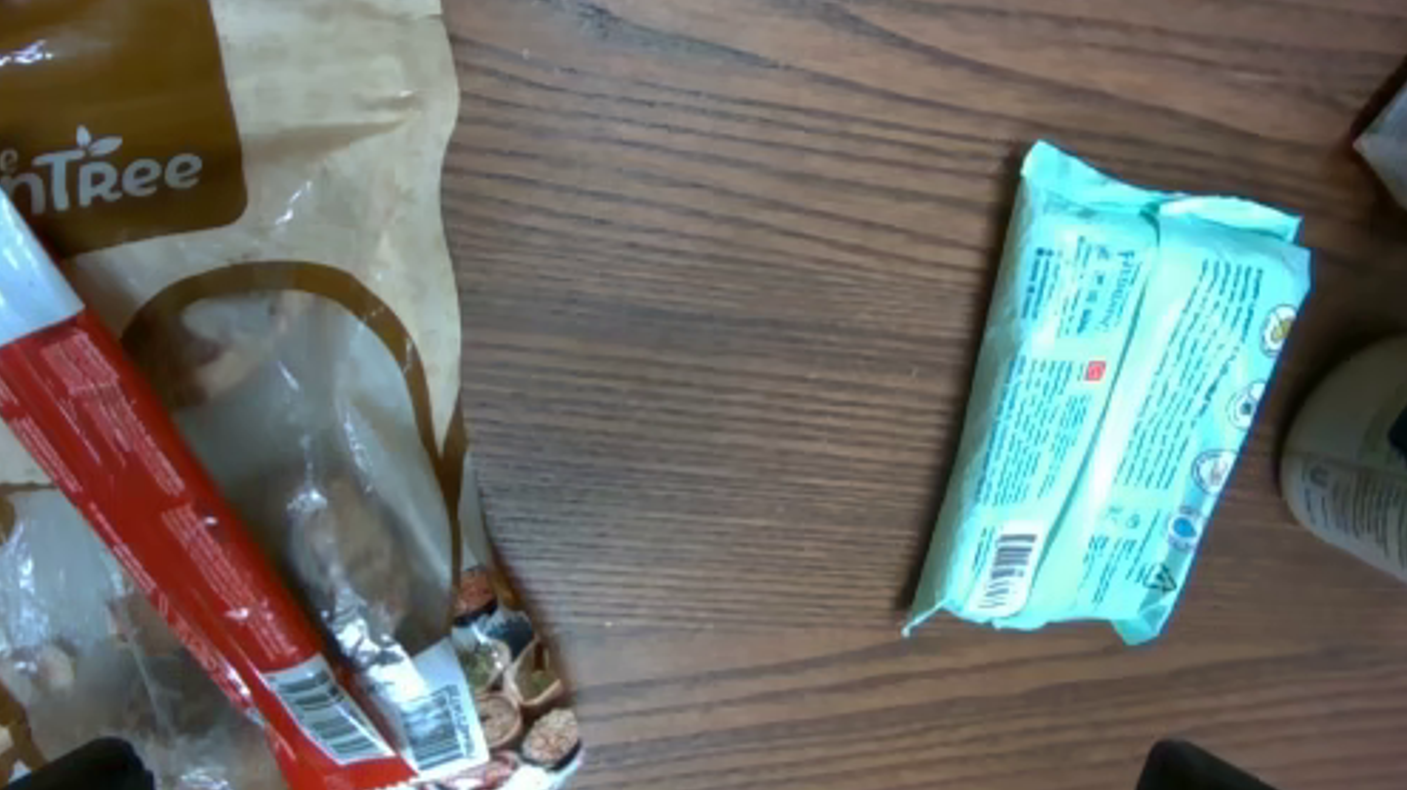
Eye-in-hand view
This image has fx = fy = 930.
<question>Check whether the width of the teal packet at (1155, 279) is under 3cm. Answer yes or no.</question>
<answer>No.</answer>
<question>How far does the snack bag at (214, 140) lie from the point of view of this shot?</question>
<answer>17.7cm.</answer>
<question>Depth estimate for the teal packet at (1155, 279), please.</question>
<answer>21.8cm.</answer>
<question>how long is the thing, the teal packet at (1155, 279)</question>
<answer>11.6cm.</answer>
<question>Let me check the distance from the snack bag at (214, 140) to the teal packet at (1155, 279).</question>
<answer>21.0cm.</answer>
